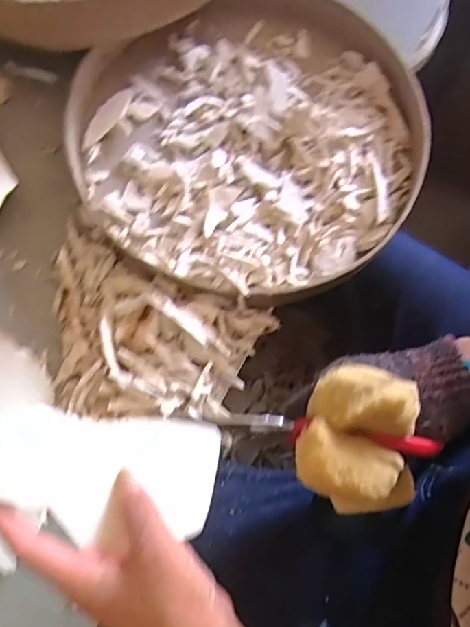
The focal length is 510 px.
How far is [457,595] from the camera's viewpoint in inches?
10.96

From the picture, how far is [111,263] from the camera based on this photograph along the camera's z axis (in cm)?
44.3

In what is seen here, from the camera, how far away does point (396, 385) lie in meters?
0.29

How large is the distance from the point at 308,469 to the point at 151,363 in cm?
16.9

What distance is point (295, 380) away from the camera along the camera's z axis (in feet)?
2.13

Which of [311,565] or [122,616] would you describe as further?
[311,565]

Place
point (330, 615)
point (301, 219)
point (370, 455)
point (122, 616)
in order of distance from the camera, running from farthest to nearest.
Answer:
point (301, 219) > point (330, 615) > point (370, 455) > point (122, 616)

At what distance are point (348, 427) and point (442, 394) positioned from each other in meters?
0.07

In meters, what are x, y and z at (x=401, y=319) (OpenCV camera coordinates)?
(0.161, 0.009, 0.485)

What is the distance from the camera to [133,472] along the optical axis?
0.31 meters

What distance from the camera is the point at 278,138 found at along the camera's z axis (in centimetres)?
46.9

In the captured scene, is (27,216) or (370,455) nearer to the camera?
(370,455)

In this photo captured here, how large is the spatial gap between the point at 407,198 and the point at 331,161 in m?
0.07

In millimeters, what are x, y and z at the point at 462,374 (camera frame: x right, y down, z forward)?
(140, 39, 305)

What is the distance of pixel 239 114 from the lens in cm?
47.2

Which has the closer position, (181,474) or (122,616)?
(122,616)

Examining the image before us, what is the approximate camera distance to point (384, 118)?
477 millimetres

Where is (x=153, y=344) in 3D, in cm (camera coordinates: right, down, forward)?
(-6.4, 2.8, 40.2)

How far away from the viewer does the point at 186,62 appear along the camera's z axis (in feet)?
1.60

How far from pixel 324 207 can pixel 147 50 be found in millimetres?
224

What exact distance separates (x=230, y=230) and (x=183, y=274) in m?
0.06

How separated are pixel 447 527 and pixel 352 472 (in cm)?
15.0

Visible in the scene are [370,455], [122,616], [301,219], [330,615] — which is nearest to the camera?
[122,616]
